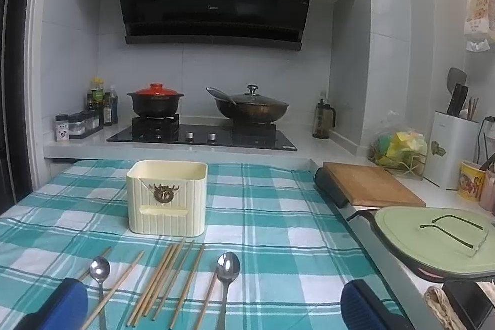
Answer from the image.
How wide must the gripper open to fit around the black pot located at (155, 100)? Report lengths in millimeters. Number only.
204
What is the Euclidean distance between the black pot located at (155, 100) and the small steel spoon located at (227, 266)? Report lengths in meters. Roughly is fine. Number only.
0.92
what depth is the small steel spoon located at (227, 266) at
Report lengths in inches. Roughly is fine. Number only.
20
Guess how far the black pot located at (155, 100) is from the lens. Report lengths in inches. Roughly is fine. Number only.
49
